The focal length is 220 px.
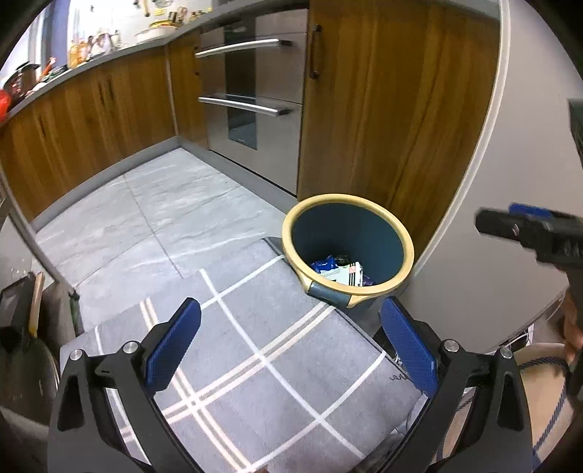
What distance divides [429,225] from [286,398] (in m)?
0.454

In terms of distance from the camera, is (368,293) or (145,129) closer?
(368,293)

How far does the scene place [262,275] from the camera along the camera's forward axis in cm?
37.8

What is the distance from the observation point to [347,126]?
18.53 inches

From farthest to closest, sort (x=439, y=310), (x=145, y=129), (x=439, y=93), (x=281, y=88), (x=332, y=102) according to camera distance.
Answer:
(x=145, y=129), (x=281, y=88), (x=332, y=102), (x=439, y=310), (x=439, y=93)

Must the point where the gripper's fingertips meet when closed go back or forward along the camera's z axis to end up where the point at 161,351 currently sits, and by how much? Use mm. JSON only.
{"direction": "back", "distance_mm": 64}

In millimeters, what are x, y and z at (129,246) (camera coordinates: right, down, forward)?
(-616, 29, 708)

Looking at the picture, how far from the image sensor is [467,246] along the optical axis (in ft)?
0.974

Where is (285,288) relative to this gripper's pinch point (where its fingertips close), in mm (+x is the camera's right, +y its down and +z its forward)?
(-5, 47, 230)

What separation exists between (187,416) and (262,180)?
796mm

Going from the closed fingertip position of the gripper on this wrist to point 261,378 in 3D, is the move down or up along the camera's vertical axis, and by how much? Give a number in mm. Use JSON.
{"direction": "down", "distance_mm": 156}

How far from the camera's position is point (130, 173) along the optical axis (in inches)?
43.65

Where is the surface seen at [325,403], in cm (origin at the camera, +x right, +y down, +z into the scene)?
(4.9, 21.8, 23.3)

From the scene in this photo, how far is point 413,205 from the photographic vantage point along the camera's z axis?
453 mm

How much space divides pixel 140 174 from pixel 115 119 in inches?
15.54

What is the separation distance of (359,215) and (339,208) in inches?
2.06

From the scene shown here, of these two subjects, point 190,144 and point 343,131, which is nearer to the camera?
point 343,131

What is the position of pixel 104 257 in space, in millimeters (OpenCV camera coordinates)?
(-727, 75, 658)

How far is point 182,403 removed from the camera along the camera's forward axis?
0.720 feet

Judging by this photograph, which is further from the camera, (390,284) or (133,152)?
(133,152)

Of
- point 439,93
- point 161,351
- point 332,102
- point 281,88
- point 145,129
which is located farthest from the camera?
point 145,129

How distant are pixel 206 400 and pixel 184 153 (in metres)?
1.411

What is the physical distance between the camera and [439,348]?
0.208 ft

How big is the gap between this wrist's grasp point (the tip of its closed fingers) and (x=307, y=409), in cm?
21.4

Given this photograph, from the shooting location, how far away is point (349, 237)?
55.3cm

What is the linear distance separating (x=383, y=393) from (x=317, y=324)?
0.148m

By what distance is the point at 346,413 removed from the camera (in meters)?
0.221
